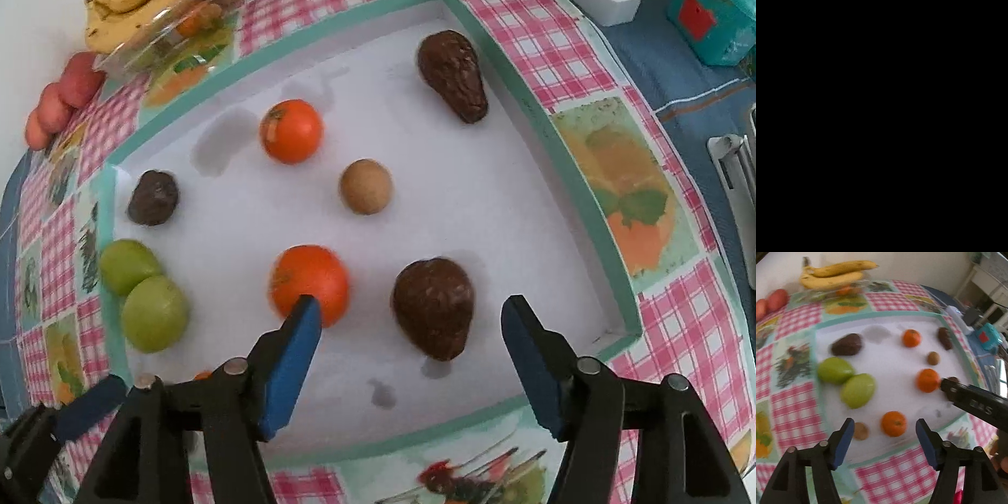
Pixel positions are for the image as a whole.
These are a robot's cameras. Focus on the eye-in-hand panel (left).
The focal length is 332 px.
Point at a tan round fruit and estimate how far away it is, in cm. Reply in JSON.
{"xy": [367, 186], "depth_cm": 15.3}
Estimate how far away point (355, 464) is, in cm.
13.5
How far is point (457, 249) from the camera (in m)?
0.160
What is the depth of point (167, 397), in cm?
6.1
